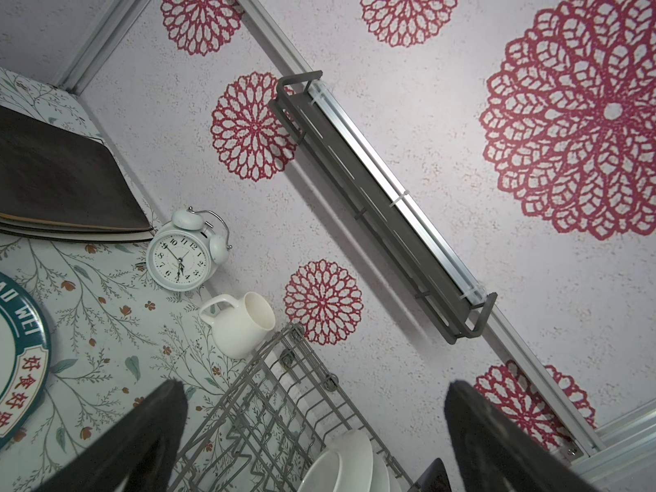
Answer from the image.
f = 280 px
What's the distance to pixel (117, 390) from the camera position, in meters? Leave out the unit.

0.324

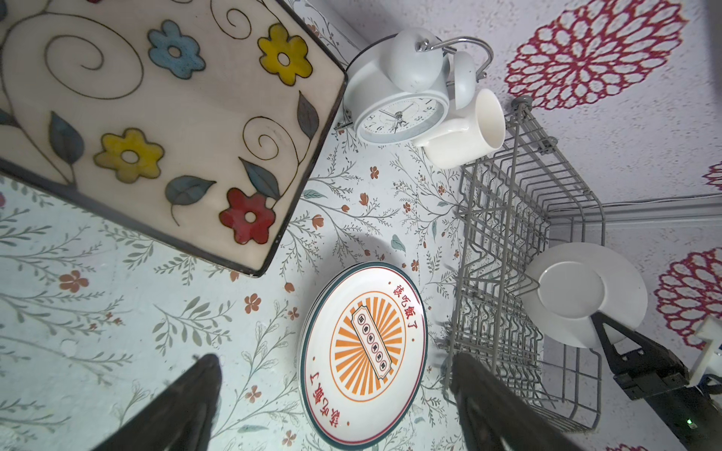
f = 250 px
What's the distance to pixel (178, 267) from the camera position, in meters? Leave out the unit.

0.207

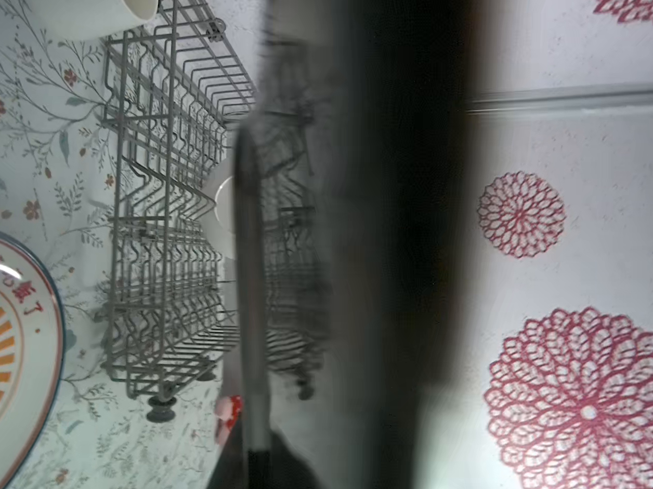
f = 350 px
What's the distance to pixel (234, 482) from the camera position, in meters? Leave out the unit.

0.067

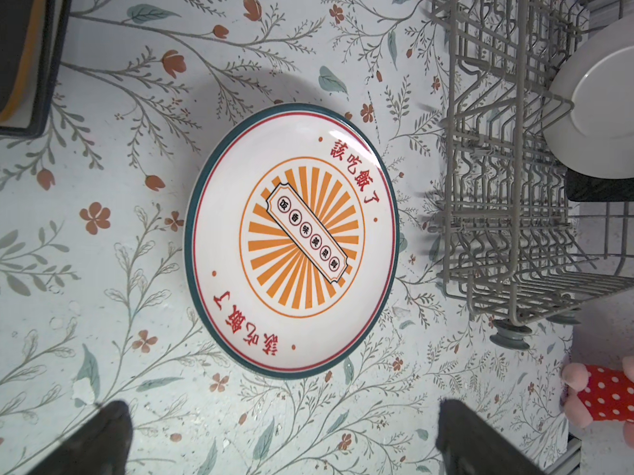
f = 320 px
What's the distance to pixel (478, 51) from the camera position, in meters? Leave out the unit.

0.365

